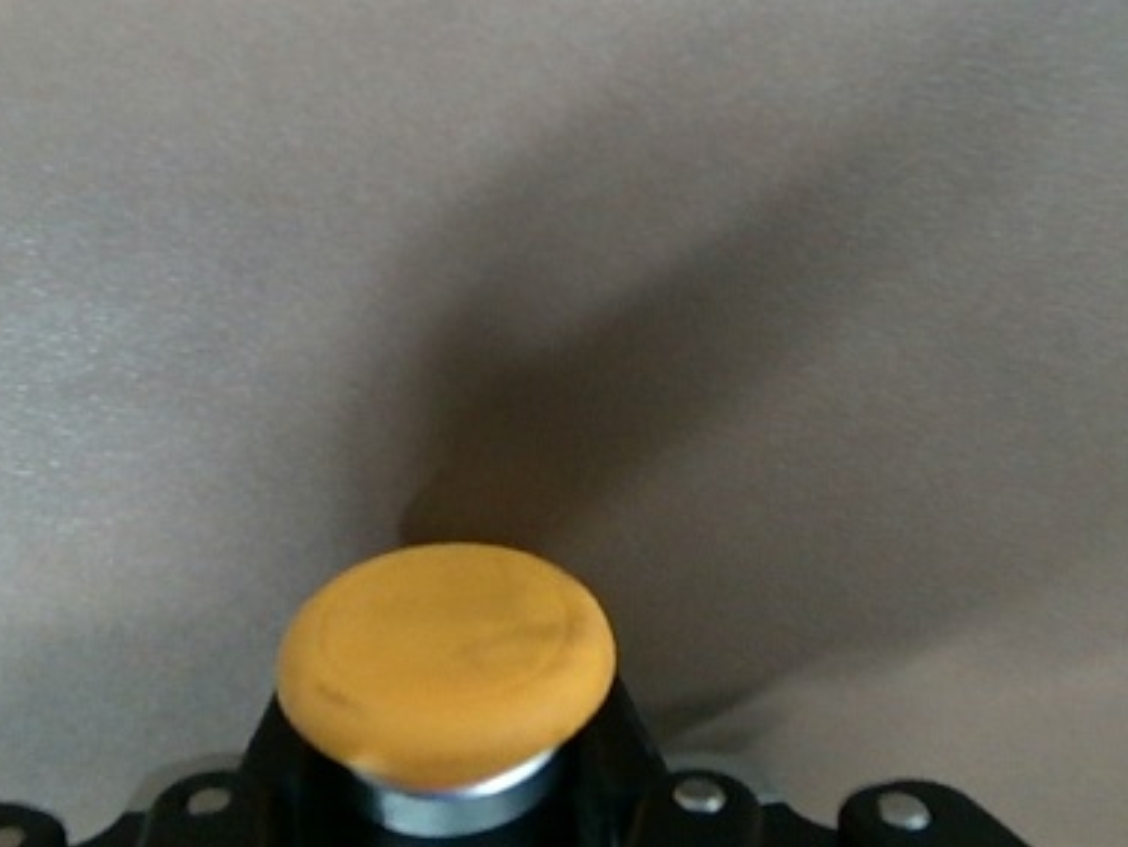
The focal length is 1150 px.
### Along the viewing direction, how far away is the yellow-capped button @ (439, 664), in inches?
5.0 in

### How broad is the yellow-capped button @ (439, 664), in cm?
3.6 cm

